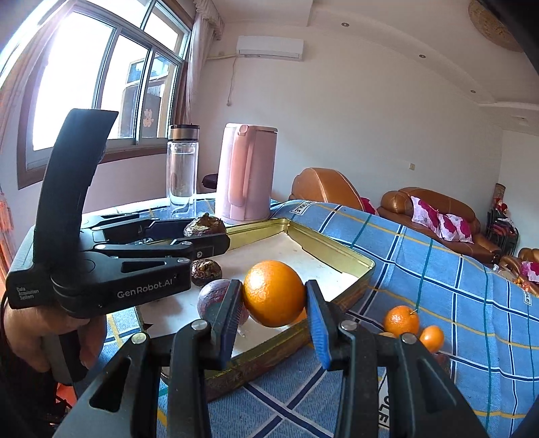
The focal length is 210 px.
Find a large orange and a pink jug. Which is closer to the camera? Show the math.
Large orange: pixel (431, 336), depth ≈ 15.8 cm
Pink jug: pixel (248, 151), depth ≈ 36.2 cm
Depths: 15.8 < 36.2
Answer: large orange
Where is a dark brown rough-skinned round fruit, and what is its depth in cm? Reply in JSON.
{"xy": [206, 224], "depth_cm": 17.7}
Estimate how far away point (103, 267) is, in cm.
7.9
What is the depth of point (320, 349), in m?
0.075
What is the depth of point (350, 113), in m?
2.101
